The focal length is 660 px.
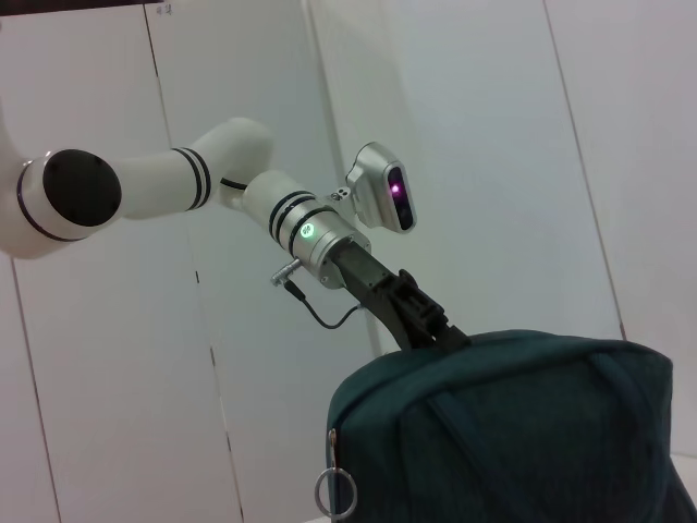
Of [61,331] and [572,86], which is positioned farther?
[61,331]

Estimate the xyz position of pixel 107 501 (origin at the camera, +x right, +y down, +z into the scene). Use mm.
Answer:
(-492, 471, 1318)

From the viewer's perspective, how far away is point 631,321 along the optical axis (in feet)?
2.348

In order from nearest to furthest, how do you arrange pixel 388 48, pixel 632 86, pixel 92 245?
pixel 632 86, pixel 388 48, pixel 92 245

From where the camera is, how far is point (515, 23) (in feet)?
2.650

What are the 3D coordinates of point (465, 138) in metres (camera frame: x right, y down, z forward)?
(0.158, -0.180, 0.952)

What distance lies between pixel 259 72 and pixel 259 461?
2.823ft

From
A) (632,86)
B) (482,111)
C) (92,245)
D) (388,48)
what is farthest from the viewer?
(92,245)

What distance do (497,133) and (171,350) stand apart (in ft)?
2.781

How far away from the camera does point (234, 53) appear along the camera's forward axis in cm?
151.0

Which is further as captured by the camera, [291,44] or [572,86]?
[291,44]

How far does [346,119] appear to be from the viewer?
1365mm

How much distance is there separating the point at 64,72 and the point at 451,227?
0.958 meters

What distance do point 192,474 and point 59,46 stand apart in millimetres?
964

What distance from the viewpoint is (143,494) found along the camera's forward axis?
1.333m

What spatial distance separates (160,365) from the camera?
1.381m

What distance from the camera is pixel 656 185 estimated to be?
65.4cm

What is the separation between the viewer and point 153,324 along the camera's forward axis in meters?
1.394

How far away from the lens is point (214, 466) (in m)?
1.368

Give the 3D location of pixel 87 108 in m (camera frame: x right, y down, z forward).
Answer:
(-0.583, -0.338, 1.448)

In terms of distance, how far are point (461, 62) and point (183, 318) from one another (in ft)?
2.648

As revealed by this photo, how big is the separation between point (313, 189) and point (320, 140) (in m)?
0.116

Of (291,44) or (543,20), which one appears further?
(291,44)
